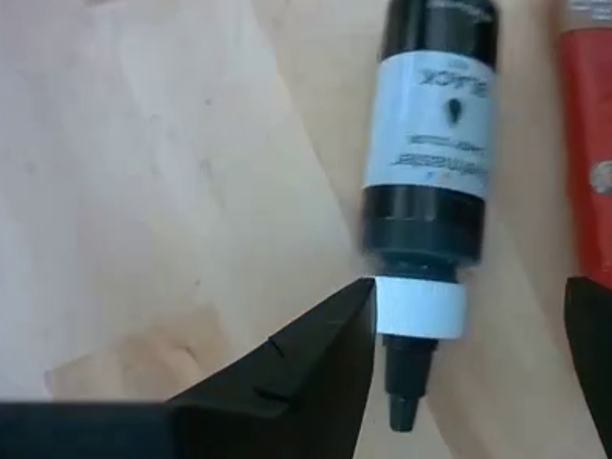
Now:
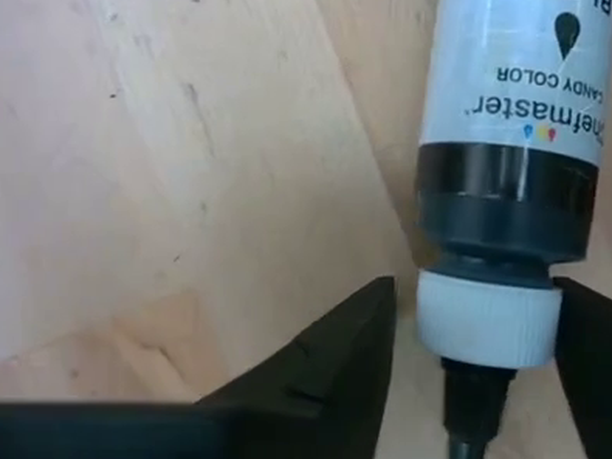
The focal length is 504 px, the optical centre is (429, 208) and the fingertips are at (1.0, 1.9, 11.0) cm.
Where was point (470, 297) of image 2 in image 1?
[399, 288]
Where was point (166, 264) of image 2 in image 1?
[190, 286]
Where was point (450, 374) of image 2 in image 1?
[389, 349]
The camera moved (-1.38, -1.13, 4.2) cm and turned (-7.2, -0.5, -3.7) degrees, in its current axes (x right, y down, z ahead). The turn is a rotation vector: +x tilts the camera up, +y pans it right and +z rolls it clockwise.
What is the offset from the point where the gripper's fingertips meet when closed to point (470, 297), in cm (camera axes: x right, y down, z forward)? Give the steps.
Same point in image 1: (399, 288)
Lens distortion: small
With the camera's turn undone = (399, 288) rotated by (7.2, 0.5, 3.7) degrees = (401, 222)
Parallax in y = 222 - 297 = -75 px
Pixels from centre = 222 - 208 = 14 px
Depth = (focal length * move down - pixels from centre * move ahead) / parallax = (504 * (-1.13) - 14 * 4.2) / (-75) = (-569.52 - 58.8) / (-75) = -628.32 / (-75) = 8.4 cm
Right of the camera = (x - centre x) * depth / focal length = (470 - 429) * 8.4 / 504 = 0.7 cm
Down from the camera = (y - centre y) * depth / focal length = (297 - 208) * 8.4 / 504 = 1.5 cm
Offset = (right, down, depth) - fingertips = (0.7, 1.5, 8.4) - (1.0, 1.9, 11.0) = (-0.3, -0.4, -2.6) cm
Would the fingertips close on that exact spot? maybe
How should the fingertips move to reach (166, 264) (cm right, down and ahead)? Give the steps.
Same point in image 1: (190, 286)
Lens distortion: small
With the camera's turn undone = (190, 286) rotated by (7.2, 0.5, 3.7) degrees = (195, 207)
Parallax in y = 207 - 264 = -57 px
Pixels from centre = 207 - 208 = -1 px
Depth = (focal length * move down - pixels from centre * move ahead) / parallax = (504 * (-1.13) - (-1) * 4.2) / (-57) = (-569.52 - (-4.2)) / (-57) = -565.32 / (-57) = 9.9 cm
Right of the camera = (x - centre x) * depth / focal length = (166 - 429) * 9.9 / 504 = -5.2 cm
Down from the camera = (y - centre y) * depth / focal length = (264 - 208) * 9.9 / 504 = 1.1 cm
Offset = (right, down, depth) - fingertips = (-5.2, 1.1, 9.9) - (1.0, 1.9, 11.0) = (-6.2, -0.8, -1.1) cm
Would the fingertips close on that exact spot? no
